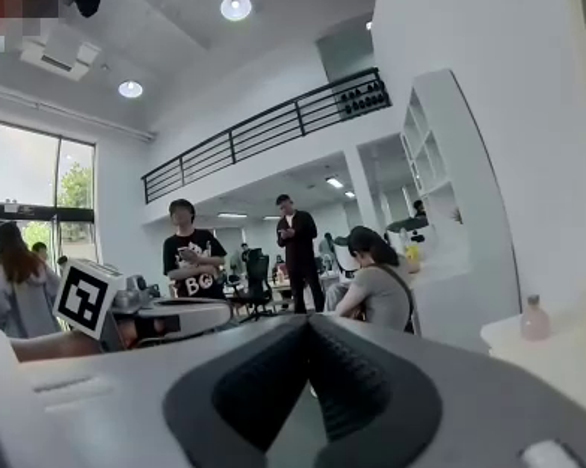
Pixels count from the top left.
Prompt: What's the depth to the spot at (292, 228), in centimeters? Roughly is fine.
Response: 264

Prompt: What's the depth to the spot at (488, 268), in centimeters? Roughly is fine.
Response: 99

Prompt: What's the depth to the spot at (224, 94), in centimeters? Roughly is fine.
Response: 455

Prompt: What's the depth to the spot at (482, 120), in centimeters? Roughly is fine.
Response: 87

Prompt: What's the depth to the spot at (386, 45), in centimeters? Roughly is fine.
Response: 202

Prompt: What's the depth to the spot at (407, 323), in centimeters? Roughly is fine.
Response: 115

